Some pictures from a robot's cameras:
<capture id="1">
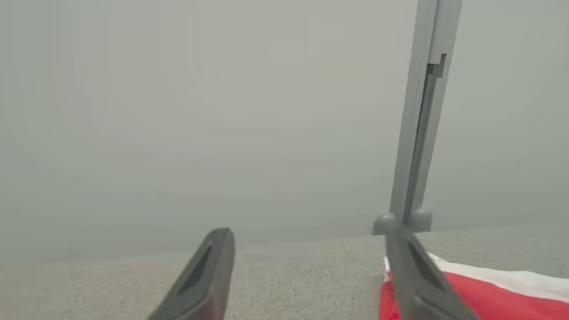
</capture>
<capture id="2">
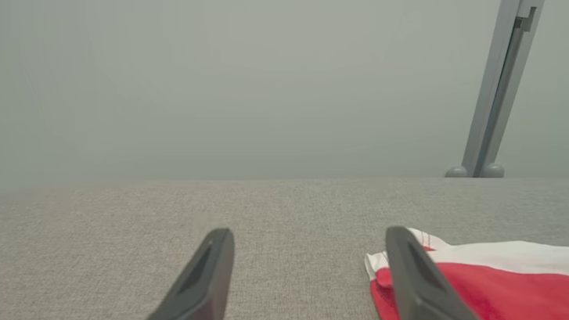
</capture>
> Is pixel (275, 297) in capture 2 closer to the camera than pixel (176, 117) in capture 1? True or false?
true
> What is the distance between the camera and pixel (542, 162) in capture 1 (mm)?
668
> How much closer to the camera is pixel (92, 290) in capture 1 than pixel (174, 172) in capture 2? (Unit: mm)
418
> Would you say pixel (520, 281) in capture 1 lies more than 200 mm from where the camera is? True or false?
true
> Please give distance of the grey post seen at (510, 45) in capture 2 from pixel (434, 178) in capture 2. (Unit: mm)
364
